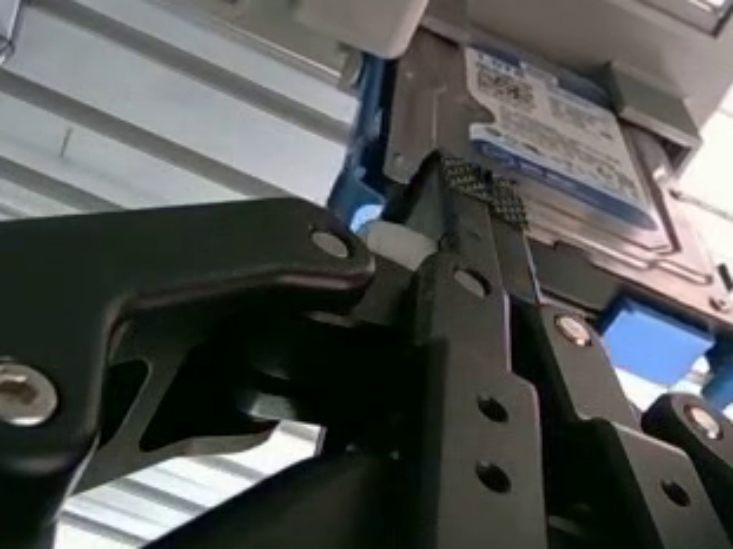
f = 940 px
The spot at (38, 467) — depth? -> The distance between the lens and the spot at (38, 467) is 7cm.
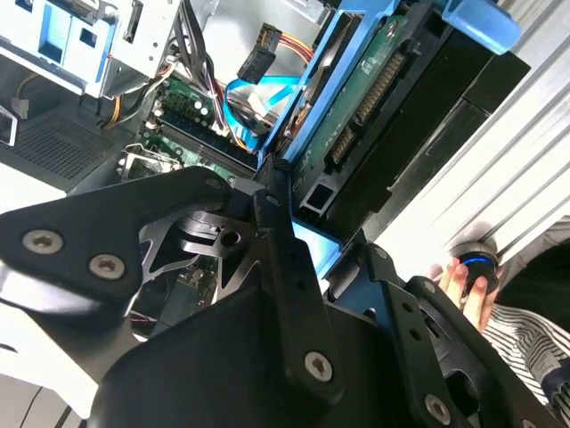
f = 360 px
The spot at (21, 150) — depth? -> The distance between the lens and the spot at (21, 150) is 33cm.
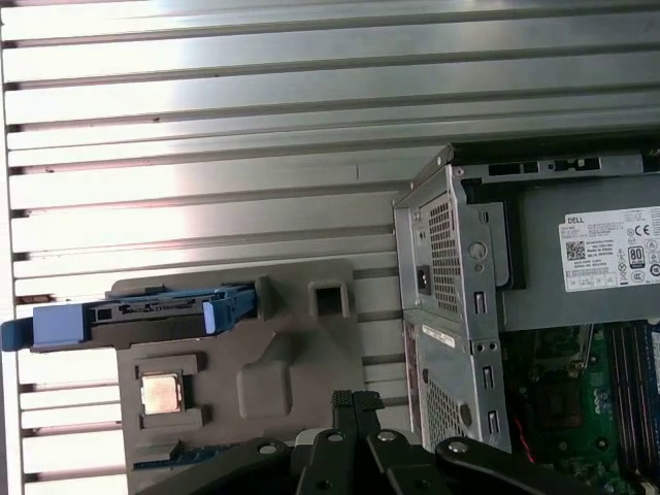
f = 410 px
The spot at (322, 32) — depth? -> The distance between the lens and the spot at (322, 32) is 39cm.
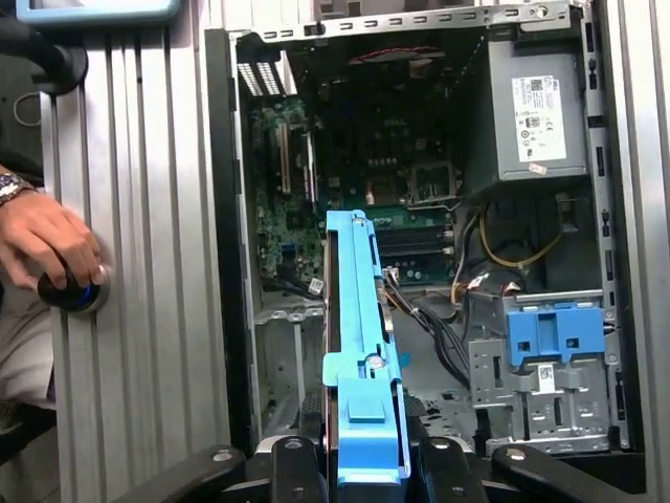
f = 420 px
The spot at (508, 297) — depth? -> The distance between the lens and the spot at (508, 297) is 37cm.
